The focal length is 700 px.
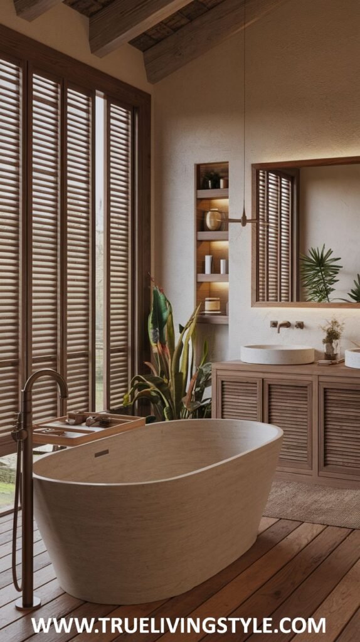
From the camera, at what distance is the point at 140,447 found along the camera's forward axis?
3.86 meters

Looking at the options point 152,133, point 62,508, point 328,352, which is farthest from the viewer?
point 152,133

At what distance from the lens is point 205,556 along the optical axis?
3.13 meters

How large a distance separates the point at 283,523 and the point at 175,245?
2.60 m

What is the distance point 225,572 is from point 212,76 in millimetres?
3886

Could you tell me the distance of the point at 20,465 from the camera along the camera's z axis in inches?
116

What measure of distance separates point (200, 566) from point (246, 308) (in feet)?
8.79

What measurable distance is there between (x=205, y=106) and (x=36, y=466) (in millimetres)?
3599

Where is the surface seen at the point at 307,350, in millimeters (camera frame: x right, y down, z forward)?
(900, 210, 4938)

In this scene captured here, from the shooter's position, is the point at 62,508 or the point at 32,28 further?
the point at 32,28

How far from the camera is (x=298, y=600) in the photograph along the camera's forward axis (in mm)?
2994

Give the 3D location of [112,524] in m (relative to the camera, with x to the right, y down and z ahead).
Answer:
(-0.27, 0.80, 2.77)

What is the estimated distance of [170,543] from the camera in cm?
291

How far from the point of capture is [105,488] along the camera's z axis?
2.72m

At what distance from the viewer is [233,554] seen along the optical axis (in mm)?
3389

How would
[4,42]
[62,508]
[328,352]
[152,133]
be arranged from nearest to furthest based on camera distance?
[62,508] < [4,42] < [328,352] < [152,133]

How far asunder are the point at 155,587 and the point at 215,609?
27 cm

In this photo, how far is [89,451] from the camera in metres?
3.42

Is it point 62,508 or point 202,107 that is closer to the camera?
point 62,508

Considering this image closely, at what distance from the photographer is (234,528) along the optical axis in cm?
332

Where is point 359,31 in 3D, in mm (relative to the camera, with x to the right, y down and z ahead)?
(1288, -2079, 5020)

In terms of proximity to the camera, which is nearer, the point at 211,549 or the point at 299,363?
the point at 211,549

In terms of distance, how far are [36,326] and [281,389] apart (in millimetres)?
1717
